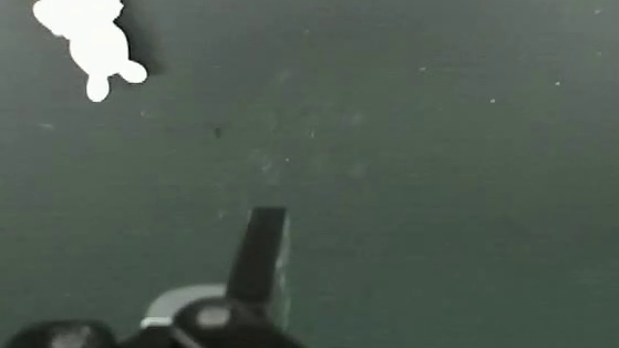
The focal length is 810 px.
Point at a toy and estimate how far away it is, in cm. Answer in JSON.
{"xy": [80, 14], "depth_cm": 49.6}
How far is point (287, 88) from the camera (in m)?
0.554
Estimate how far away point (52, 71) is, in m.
0.539
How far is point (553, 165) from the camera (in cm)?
60.2
